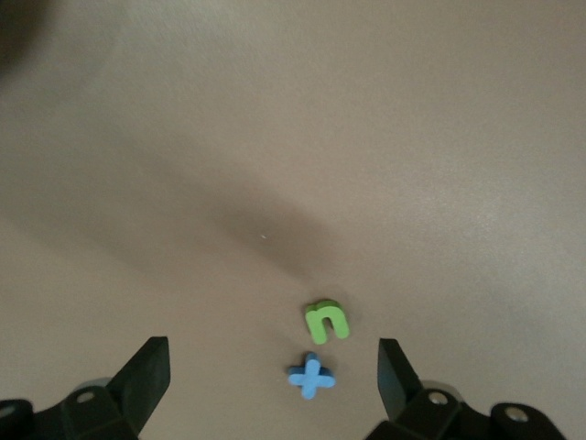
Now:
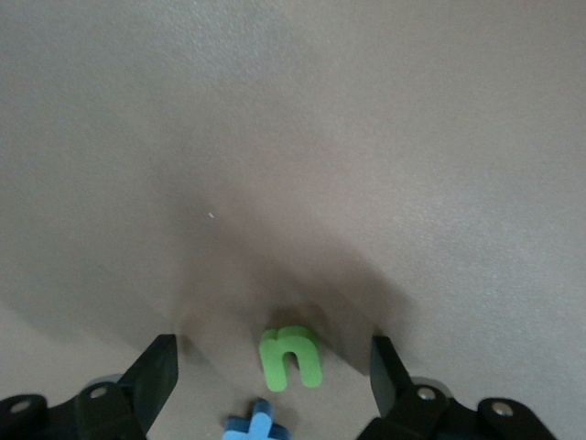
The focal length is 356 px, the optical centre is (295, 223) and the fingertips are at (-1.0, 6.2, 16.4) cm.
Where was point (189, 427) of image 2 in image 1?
[263, 376]
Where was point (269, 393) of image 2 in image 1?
[316, 346]
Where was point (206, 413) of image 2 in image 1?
[273, 365]
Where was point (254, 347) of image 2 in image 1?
[302, 316]
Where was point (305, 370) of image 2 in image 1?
[337, 328]
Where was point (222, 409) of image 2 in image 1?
[284, 361]
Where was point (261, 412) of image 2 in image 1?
[312, 359]
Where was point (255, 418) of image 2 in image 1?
[308, 364]
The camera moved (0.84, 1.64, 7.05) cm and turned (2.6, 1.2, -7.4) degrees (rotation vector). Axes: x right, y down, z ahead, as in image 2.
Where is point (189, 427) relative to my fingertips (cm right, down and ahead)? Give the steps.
Same point in image 1: (263, 376)
Lens distortion: small
Corrected for the turn = (263, 376) rotated by (-2.6, -1.2, 7.4) degrees = (234, 390)
Parallax in x = 234 - 189 = 45 px
Pixels from centre = 234 - 295 = -61 px
Depth = (focal length * move right - pixels from centre * move ahead) / parallax = (356 * 0.84 - (-61) * 7.05) / 45 = (299.04 - (-430.05)) / 45 = 729.09 / 45 = 16.2 cm
Right of the camera = (x - centre x) * depth / focal length = (189 - 295) * 16.2 / 356 = -4.8 cm
Down from the camera = (y - centre y) * depth / focal length = (427 - 223) * 16.2 / 356 = 9.3 cm
Offset = (right, down, depth) - fingertips = (-4.8, 9.3, 16.2) - (-1.0, 6.2, 16.4) = (-3.8, 3.1, -0.2) cm
Between the fingers? no
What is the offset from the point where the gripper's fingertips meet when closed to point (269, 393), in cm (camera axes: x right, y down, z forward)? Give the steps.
Same point in image 1: (316, 346)
Lens distortion: small
Corrected for the turn = (316, 346) rotated by (-2.6, -1.2, 7.4) degrees = (292, 366)
Parallax in y = 366 - 393 = -27 px
Pixels from centre = 366 - 223 = 143 px
Depth = (focal length * move down - pixels from centre * move ahead) / parallax = (356 * 1.64 - 143 * 7.05) / (-27) = (583.84 - 1008.15) / (-27) = -424.31 / (-27) = 15.7 cm
Right of the camera = (x - centre x) * depth / focal length = (269 - 295) * 15.7 / 356 = -1.1 cm
Down from the camera = (y - centre y) * depth / focal length = (393 - 223) * 15.7 / 356 = 7.5 cm
Offset = (right, down, depth) - fingertips = (-1.1, 7.5, 15.7) - (-1.0, 6.2, 16.4) = (-0.1, 1.3, -0.7) cm
Between the fingers? maybe
